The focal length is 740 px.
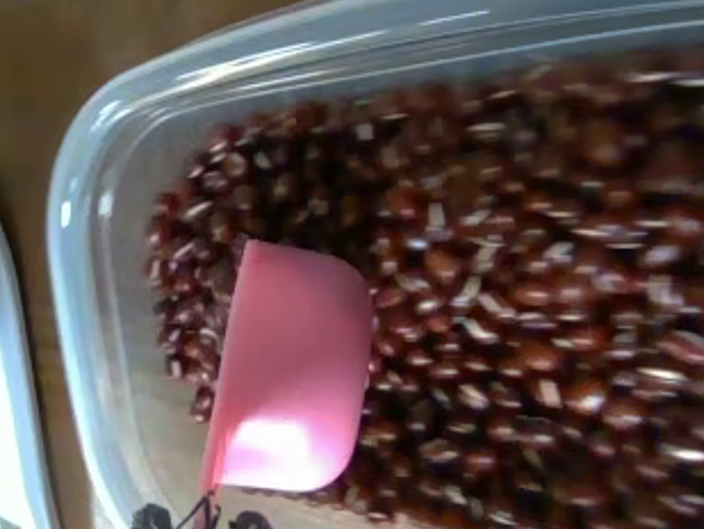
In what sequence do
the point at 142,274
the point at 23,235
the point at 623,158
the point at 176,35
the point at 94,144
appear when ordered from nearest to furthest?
the point at 623,158
the point at 94,144
the point at 142,274
the point at 176,35
the point at 23,235

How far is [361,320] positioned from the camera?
135 millimetres

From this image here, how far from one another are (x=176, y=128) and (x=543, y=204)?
0.071 m

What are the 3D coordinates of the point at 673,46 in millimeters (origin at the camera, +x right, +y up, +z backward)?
(42, 29, -107)

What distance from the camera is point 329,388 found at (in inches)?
5.10

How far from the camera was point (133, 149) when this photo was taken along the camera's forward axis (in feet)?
0.487

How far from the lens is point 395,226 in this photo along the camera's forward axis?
0.475ft

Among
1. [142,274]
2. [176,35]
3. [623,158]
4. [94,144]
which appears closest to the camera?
[623,158]

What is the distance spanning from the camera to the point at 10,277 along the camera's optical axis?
0.283m

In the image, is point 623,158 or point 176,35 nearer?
point 623,158

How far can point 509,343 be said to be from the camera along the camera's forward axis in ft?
0.465

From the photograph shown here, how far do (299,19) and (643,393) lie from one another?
8.2cm

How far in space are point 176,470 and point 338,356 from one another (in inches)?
2.51

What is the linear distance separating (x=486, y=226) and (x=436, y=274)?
1.4cm

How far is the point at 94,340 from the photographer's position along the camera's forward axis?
16.0cm

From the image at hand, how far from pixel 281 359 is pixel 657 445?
0.205ft

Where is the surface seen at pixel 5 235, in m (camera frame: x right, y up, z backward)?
(-0.147, 0.012, -0.296)

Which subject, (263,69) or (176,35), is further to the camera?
(176,35)

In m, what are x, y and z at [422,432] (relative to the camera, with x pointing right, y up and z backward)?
(0.014, -0.035, -0.157)

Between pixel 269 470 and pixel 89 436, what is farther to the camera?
pixel 89 436

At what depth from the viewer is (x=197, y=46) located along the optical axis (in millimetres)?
126

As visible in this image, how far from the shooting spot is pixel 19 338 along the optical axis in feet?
0.944

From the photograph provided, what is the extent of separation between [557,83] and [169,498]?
0.391ft
